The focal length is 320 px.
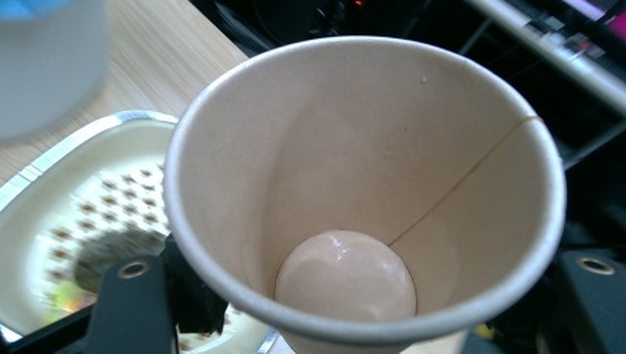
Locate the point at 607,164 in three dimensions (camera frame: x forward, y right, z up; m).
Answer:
(1.531, 1.424, 0.065)

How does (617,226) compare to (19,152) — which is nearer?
(19,152)

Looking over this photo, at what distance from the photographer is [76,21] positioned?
0.267 m

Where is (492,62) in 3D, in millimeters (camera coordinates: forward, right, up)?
(1721, 978, 625)

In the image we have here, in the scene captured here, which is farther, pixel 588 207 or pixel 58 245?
pixel 588 207

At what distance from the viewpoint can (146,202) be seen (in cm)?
19.1

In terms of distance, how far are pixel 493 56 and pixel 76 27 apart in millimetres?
1903

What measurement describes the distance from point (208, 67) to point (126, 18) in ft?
0.435

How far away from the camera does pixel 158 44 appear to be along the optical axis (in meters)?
0.441

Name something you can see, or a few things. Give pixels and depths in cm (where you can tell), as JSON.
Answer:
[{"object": "paper cup", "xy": [365, 199]}, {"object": "perforated container", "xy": [80, 221], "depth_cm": 17.1}]

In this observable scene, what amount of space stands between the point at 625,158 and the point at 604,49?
1.719ft

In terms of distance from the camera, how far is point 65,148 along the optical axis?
0.170 metres

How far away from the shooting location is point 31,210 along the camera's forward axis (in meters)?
0.155

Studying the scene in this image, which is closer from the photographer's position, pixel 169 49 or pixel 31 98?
pixel 31 98

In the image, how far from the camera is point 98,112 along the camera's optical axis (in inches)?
13.27

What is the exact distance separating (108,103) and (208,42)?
204 mm

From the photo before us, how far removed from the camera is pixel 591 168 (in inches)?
61.83

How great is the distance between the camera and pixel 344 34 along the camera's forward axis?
2.001m
